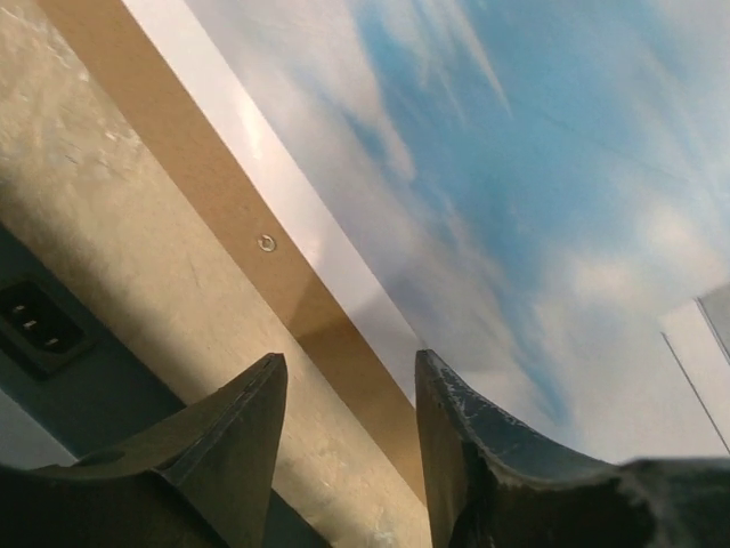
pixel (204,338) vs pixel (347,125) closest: pixel (347,125)
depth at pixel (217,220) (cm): 15.1
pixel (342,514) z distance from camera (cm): 18.0
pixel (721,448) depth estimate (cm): 14.5
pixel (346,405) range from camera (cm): 16.5
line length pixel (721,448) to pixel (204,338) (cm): 16.8
